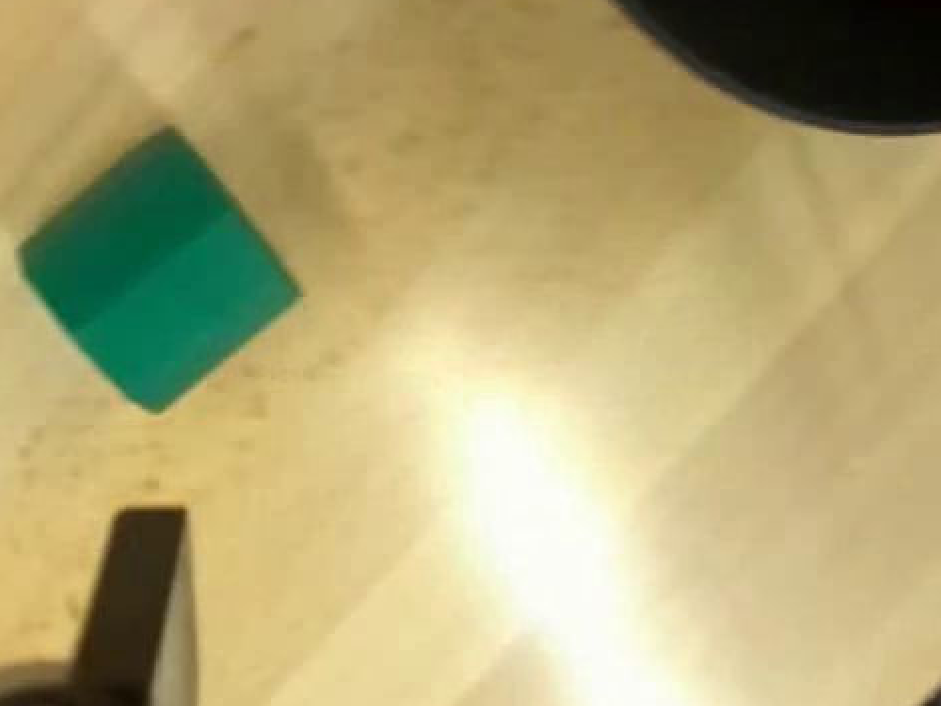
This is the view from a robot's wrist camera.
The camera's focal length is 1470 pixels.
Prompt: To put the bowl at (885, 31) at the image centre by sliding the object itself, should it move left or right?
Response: left

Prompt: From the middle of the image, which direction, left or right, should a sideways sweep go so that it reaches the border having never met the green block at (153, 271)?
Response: right

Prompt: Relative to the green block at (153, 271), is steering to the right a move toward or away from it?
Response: away from

